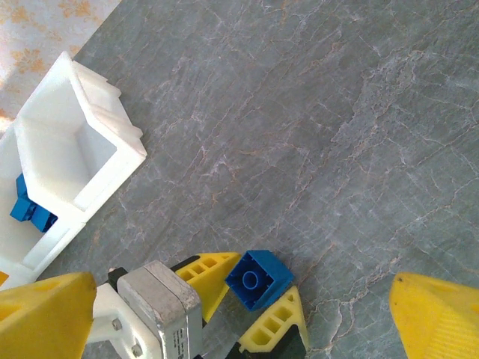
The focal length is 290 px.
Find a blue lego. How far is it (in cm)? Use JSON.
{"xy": [260, 278], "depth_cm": 21.8}
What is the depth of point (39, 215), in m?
0.40
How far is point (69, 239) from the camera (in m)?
0.37
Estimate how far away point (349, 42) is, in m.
0.26
